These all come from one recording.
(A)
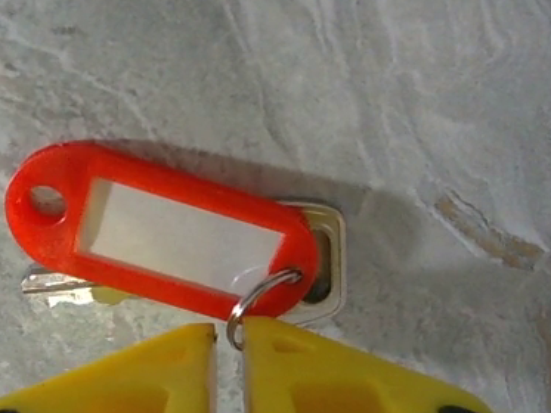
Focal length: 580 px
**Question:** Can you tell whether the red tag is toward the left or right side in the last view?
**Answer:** Left.

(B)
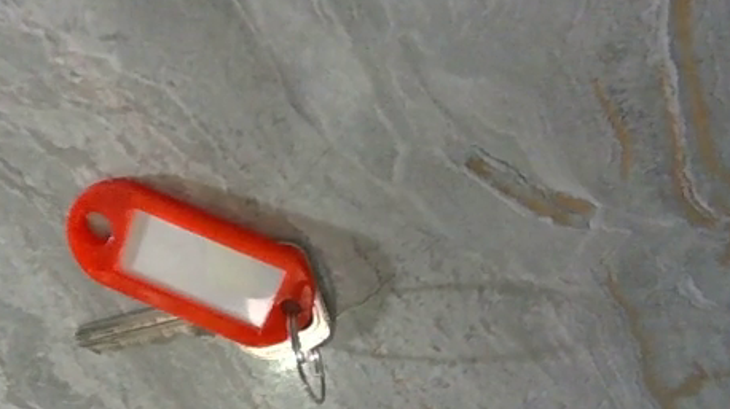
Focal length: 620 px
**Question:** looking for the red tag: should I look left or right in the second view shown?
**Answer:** Left.

